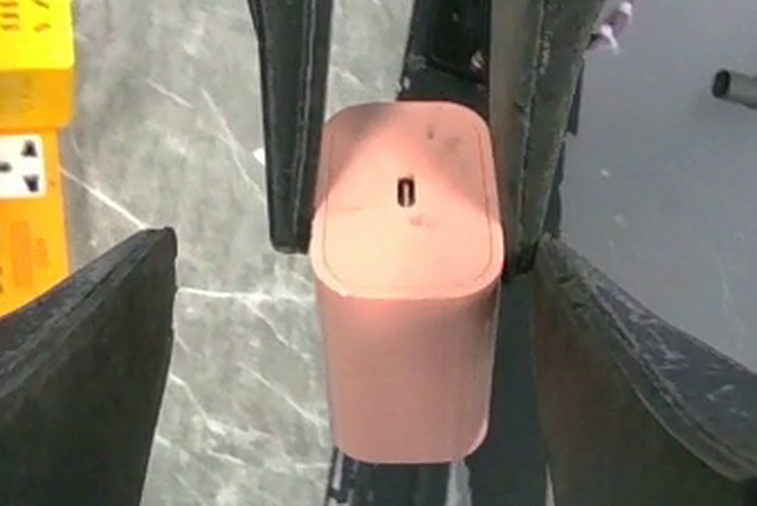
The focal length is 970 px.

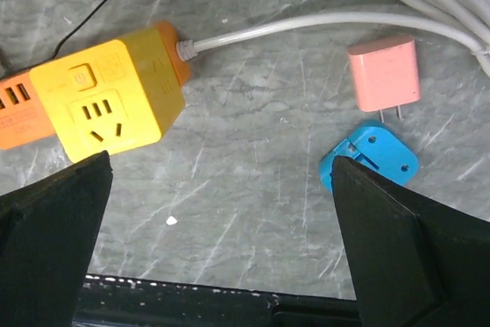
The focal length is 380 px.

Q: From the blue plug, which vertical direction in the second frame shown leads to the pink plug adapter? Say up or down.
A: up
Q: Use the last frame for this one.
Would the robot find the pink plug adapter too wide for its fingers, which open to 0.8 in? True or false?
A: True
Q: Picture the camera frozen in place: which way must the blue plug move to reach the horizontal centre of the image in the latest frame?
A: left
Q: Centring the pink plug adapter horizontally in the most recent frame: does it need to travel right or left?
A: left
